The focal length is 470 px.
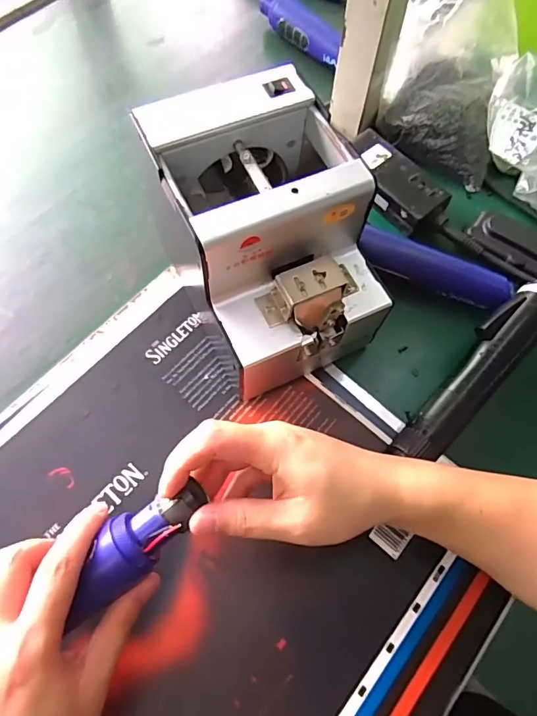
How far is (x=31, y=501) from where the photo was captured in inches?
13.75

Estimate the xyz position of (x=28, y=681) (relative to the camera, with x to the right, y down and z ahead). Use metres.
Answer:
(-0.118, 0.159, 0.230)

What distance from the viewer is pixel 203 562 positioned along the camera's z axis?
0.340 metres

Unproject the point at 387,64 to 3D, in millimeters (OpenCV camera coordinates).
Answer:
(112, -275, 439)

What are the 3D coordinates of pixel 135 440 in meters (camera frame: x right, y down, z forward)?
(-0.107, 0.066, 0.375)

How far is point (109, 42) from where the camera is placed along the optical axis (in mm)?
636

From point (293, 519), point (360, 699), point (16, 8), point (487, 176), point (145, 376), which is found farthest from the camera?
point (16, 8)

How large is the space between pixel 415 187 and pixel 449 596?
35.4 cm

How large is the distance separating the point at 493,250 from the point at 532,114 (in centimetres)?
12.9

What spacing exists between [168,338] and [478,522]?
0.275 m

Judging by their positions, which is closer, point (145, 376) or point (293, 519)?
point (293, 519)

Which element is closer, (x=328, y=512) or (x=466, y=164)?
(x=328, y=512)

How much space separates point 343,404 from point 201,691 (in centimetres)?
22.8

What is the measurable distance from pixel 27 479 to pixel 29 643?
0.145 meters

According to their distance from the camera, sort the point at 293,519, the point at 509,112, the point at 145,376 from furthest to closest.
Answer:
the point at 509,112, the point at 145,376, the point at 293,519

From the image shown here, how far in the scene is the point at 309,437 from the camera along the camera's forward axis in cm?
28.9

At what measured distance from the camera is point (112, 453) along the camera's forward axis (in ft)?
1.214

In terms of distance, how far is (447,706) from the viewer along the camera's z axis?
314mm

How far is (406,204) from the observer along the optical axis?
1.457 feet

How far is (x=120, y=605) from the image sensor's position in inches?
10.93

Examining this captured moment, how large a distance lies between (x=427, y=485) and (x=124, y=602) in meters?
0.199

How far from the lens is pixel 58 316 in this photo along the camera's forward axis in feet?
1.402

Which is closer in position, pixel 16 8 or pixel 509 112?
pixel 509 112
